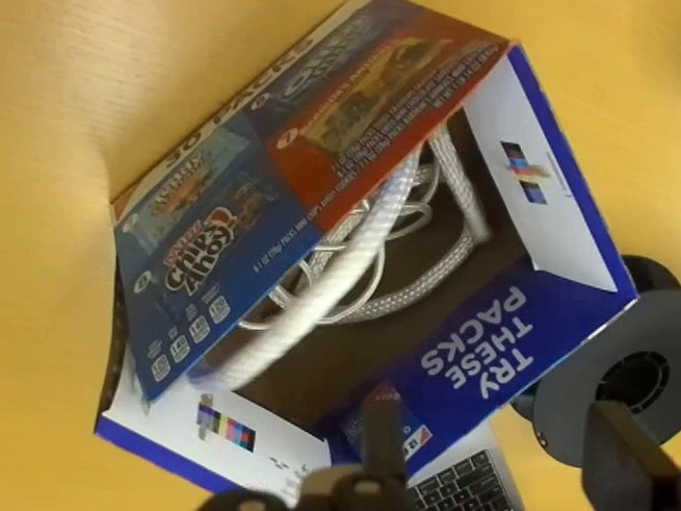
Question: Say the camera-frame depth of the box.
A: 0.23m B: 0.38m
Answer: B

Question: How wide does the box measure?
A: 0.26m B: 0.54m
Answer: A

